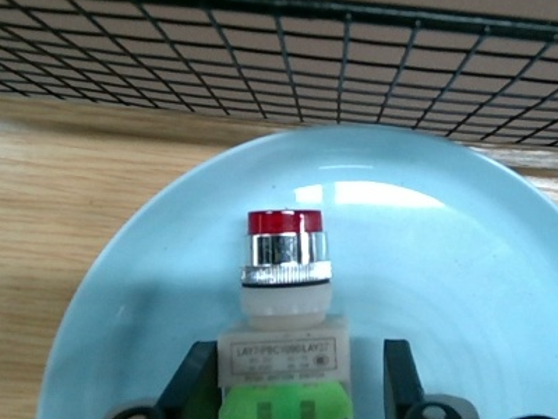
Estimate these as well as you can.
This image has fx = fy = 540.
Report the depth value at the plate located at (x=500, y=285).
Roughly 18.3 centimeters
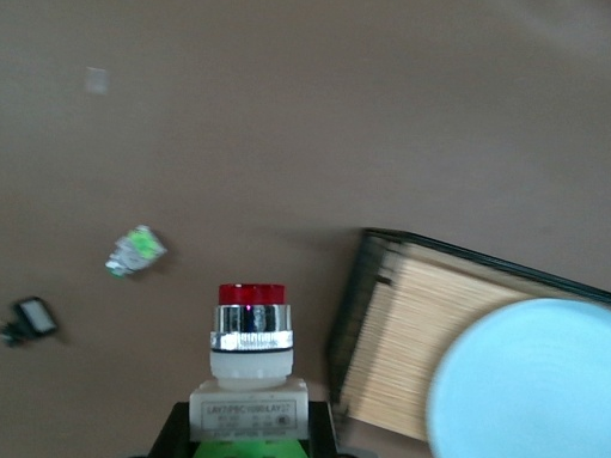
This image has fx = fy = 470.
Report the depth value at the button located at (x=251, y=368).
Roughly 15.2 centimeters
